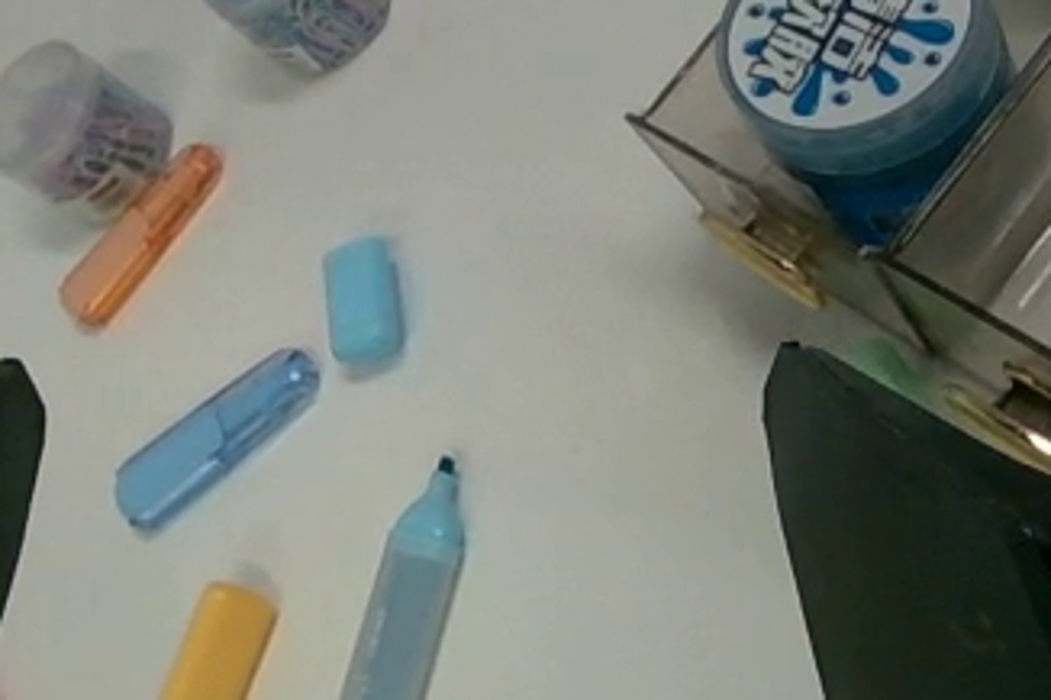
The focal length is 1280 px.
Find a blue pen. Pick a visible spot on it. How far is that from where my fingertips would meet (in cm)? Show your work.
Where the fingertips would meet: pixel (399, 381), depth ≈ 14.9 cm
Blue pen: pixel (204, 446), depth ≈ 43.3 cm
Ahead = object depth − fingertip depth = 43.3 − 14.9 = 28.4 cm
Right of the fingertips ≈ -7.6 cm
Down from the fingertips ≈ 5.9 cm
Distance = √(ahead² + right² + down²) = √(28.4² + (-7.6)² + 5.9²) = 30.0 cm
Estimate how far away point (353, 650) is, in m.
0.379
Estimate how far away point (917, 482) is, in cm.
10.3
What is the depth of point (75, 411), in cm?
48.9
